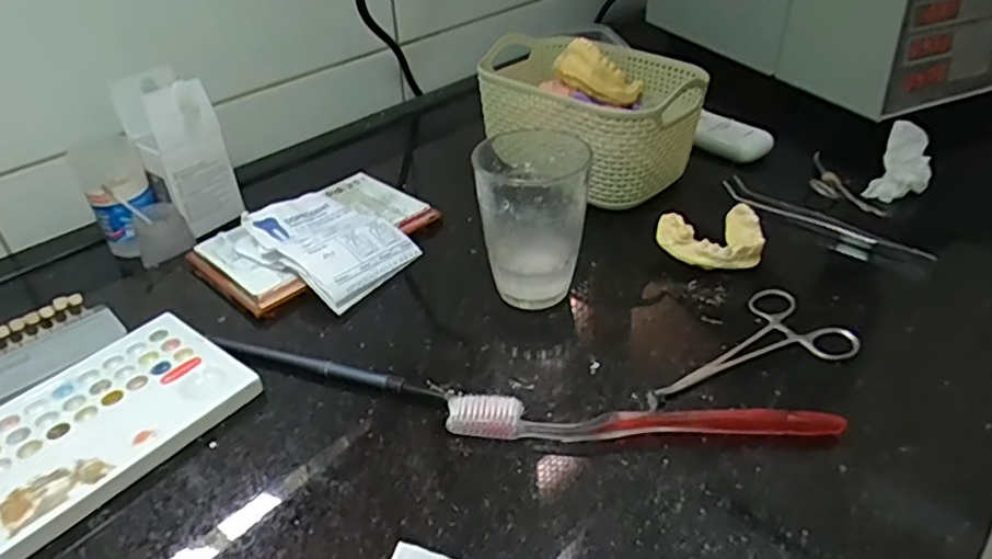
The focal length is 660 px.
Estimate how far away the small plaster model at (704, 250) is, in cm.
44.2
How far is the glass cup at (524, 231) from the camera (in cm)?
40.1
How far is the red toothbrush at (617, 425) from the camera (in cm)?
32.4
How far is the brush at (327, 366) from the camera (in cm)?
36.7
